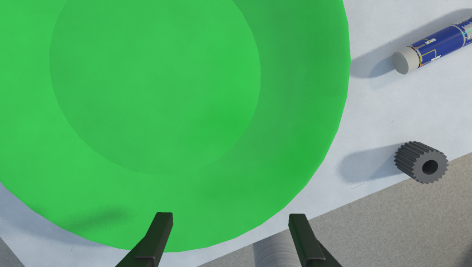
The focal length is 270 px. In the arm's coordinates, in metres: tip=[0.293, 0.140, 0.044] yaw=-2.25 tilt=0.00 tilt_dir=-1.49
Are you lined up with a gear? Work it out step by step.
Gear: at (415, 160)
Where the gripper would land: (231, 176)
Offset right in the picture ≈ 0.130 m
Offset up in the picture ≈ 0.019 m
Picture right, in the arm's axes = (cos(yaw), sin(yaw)) = (cos(-2.25), sin(-2.25)) = (-0.628, -0.778)
Picture up, in the arm's axes = (-sin(yaw), cos(yaw)) = (0.778, -0.628)
Move = offset right * picture right + offset up * picture up = 0.130 * (-0.628, -0.778) + 0.019 * (0.778, -0.628) = (-0.067, -0.113) m
New position = tip + move = (0.293, 0.140) + (-0.067, -0.113) = (0.226, 0.027) m
Distance to move = sqrt((-0.067)^2 + (-0.113)^2) = 0.131 m
Lined up (within 0.02 m)? 0.131 >= 0.02, so no
